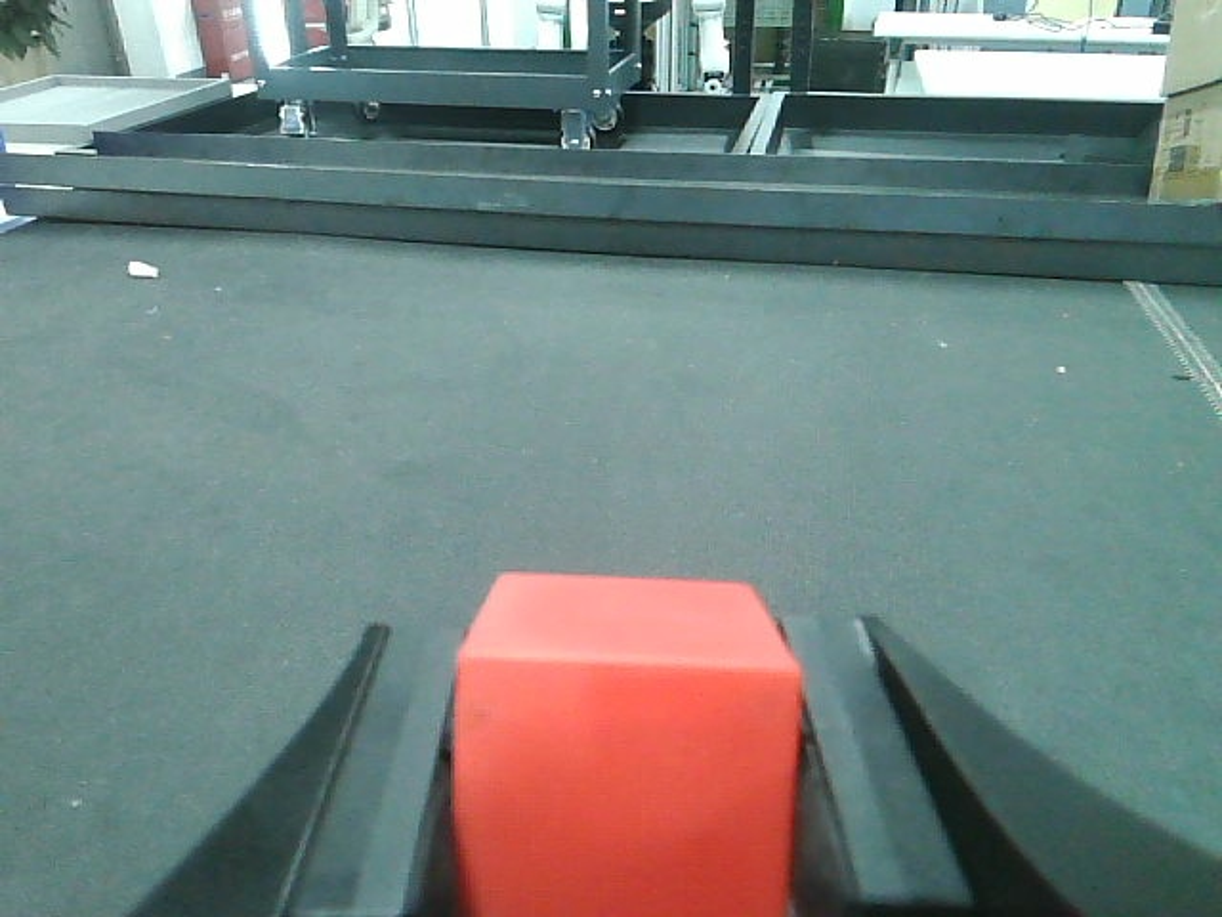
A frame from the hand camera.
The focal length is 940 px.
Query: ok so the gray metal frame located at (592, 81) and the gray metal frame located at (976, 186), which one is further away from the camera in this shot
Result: The gray metal frame located at (592, 81)
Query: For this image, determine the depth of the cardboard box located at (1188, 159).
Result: 929 mm
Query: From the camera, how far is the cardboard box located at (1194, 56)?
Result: 924 mm
